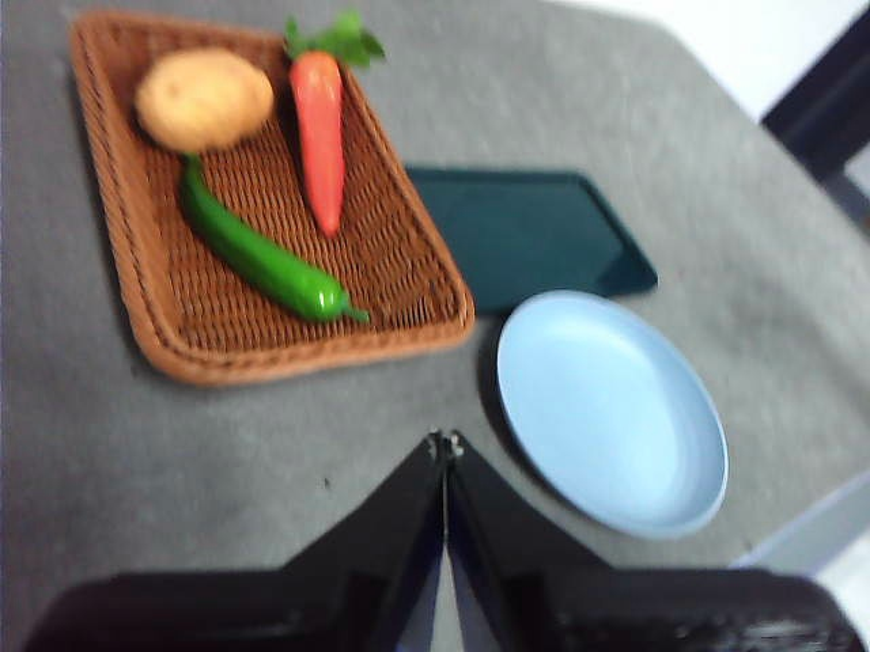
Does the tan potato at pixel [203, 98] measure less than 4 centimeters from side to side?
A) No
B) Yes
Answer: A
Estimate how far from the lens the green pepper at pixel [258, 256] is.
A) 80 centimeters
B) 37 centimeters
Answer: B
Give me the range from the camera to the brown wicker basket at pixel [150, 319].
A) 20 centimeters
B) 29 centimeters
Answer: B
Tell me how far it is between the dark green tray at pixel [525, 232] and the orange carrot at pixel [320, 137].
A) 20 centimeters
B) 13 centimeters
C) 8 centimeters
Answer: A
The tan potato at pixel [203, 98] to the green pepper at pixel [258, 256], how far?
A) 8 centimeters
B) 12 centimeters
Answer: B
